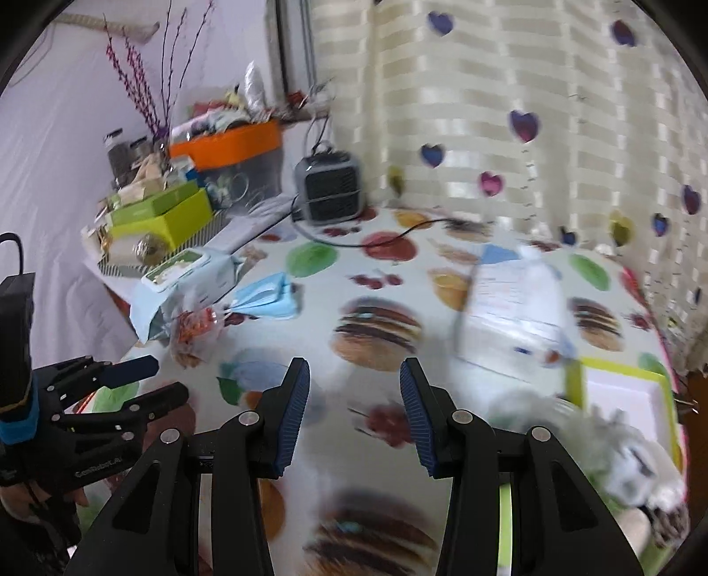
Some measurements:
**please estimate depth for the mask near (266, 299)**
0.292 m

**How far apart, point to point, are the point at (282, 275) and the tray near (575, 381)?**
0.326 m

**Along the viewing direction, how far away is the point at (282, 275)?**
0.292 m

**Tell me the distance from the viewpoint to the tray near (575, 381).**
0.185 m

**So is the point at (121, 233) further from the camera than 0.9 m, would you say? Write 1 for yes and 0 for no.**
0

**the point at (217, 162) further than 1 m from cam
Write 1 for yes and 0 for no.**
0

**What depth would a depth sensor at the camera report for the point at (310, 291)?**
0.350 m

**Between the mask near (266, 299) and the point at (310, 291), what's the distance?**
0.072 m

